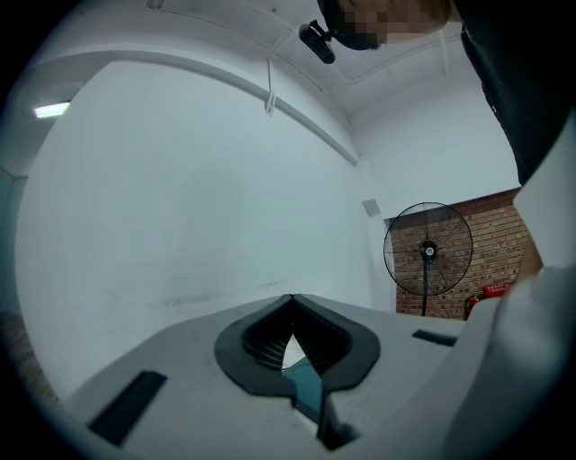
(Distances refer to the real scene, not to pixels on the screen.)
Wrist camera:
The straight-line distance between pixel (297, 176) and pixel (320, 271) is 56.0 centimeters.
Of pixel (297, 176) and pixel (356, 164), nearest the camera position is pixel (297, 176).
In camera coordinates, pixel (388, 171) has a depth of 133.4 centimeters.
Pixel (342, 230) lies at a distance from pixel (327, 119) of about 110.4 centimeters.
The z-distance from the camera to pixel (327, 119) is 110.8 centimeters.
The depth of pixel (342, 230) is 98.3 centimeters.
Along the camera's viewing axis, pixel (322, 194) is 88.2 centimeters out.
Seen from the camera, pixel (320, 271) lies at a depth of 74.0 centimeters.
